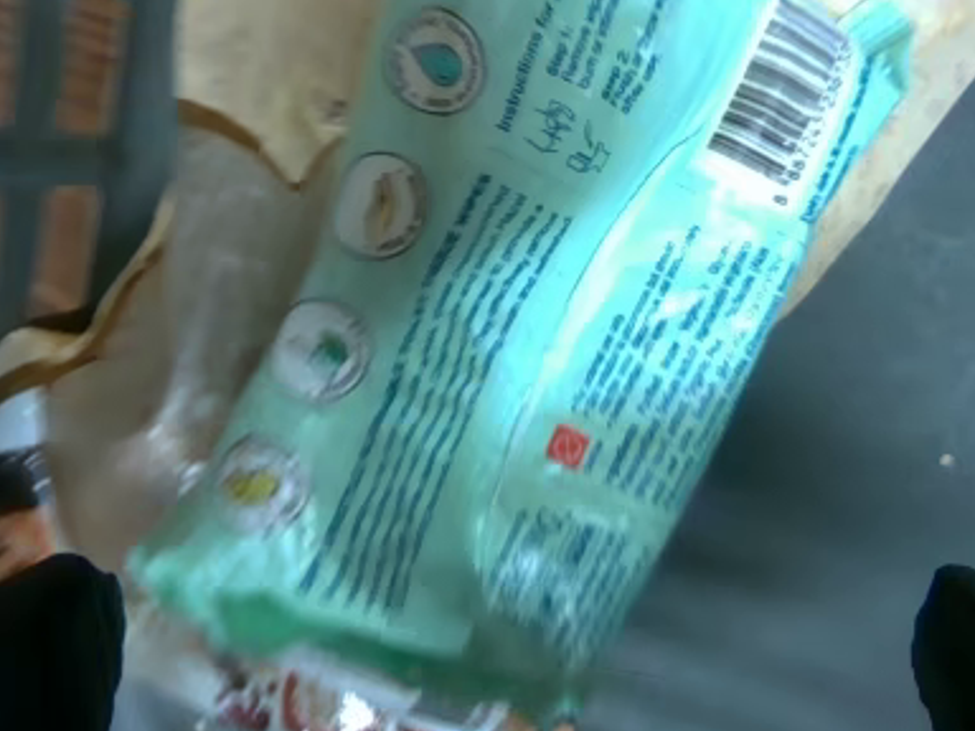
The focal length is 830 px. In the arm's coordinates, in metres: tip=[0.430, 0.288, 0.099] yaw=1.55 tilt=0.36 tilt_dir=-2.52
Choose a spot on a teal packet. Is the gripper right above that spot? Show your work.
Teal packet: at (420, 529)
Going straight down, the gripper lands at: (537, 516)
Gap right in the picture ≈ -0.015 m
Gap up in the picture ≈ 0.000 m
Picture right, in the arm's axes = (cos(yaw), sin(yaw)) = (cos(1.55), sin(1.55)) = (0.021, 1.000)
Picture up, in the arm's axes = (-sin(yaw), cos(yaw)) = (-1.000, 0.021)
Move = gap right * picture right + gap up * picture up = -0.015 * (0.021, 1.000) + 0.000 * (-1.000, 0.021) = (0.000, -0.015) m
Target = tip + move = (0.430, 0.288) + (0.000, -0.015) = (0.430, 0.273) m
Length of the move = sqrt(0.000^2 + (-0.015)^2) = 0.015 m
Lined up (within 0.02 m)? 0.015 < 0.02, so yes
